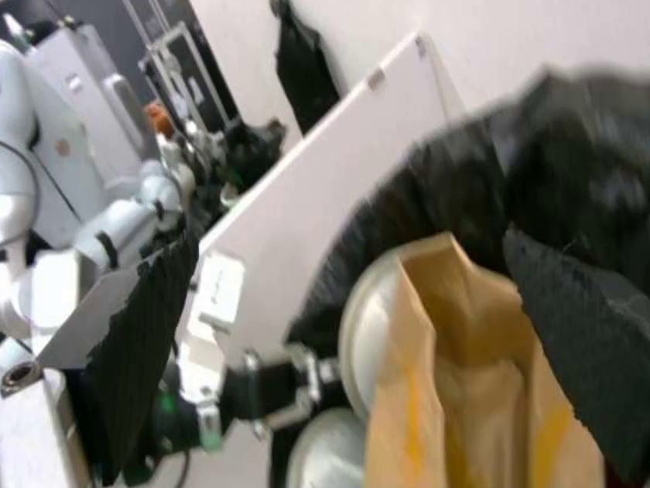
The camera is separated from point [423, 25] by 0.9 metres.
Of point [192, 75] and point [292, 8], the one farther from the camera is point [192, 75].
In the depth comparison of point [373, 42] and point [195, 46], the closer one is point [373, 42].
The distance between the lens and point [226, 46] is 1.7 metres.
